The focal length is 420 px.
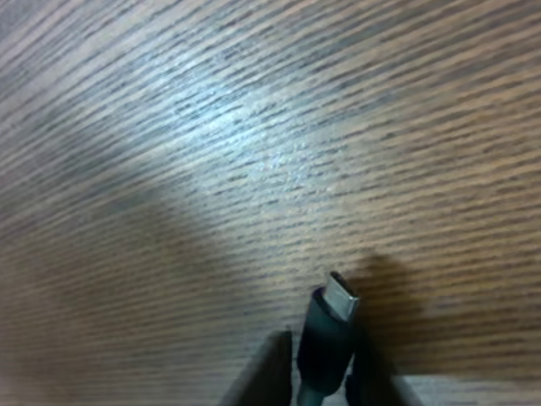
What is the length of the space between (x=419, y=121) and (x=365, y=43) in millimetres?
17

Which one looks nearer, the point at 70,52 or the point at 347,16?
the point at 347,16

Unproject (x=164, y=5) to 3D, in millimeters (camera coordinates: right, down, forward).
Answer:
(-23, -43, 93)

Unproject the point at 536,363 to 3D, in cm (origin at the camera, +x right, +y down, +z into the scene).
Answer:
(5.2, 3.2, 7.6)

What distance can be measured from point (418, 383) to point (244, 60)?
7.9 cm

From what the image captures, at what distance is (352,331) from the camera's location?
88 millimetres

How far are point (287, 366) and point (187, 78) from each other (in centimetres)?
6.4

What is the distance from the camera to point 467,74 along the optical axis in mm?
68

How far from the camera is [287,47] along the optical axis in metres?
0.082

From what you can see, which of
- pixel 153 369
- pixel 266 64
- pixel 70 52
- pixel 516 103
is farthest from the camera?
pixel 153 369

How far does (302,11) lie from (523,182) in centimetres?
5.1

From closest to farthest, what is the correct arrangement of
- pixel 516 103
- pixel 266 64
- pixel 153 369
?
pixel 516 103 → pixel 266 64 → pixel 153 369

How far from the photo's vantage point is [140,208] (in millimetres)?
116

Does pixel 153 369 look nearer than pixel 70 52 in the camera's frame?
No

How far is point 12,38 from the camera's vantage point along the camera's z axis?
11.9 centimetres

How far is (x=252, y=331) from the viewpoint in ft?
0.360

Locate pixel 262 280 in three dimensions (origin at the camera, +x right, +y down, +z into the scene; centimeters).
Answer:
(-0.1, 1.9, 10.3)

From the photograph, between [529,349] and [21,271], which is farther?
[21,271]

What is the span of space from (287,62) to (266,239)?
4.0cm

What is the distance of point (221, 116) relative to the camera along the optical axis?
3.72 inches

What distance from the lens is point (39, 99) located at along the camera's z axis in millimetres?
122

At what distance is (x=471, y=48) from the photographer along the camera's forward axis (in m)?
0.066

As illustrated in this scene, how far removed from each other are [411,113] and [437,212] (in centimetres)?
1.9
